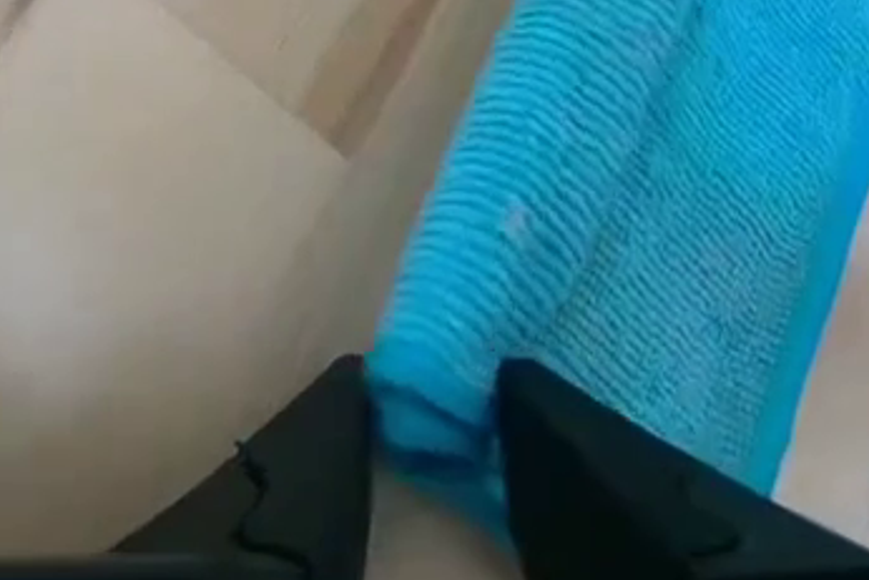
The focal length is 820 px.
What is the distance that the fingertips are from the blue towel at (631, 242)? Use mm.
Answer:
The straight-line distance between the gripper tips and the blue towel at (631, 242) is 41 millimeters.
